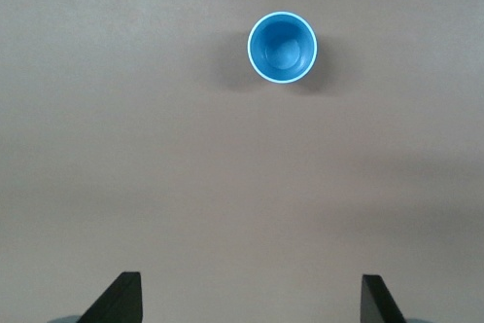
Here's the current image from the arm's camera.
[request] My fingers vs the light-blue plastic cup at (282,48): how far apart, left to right? In cm, please.
[reply] 1.8 cm to the right
[request] By how much should the gripper move forward to bring its tips level with the light-blue plastic cup at (282,48)? In cm, please.
[reply] 37.6 cm
[request] The light-blue plastic cup at (282,48) - up or down from the tool axis in the wrist image?
[reply] up
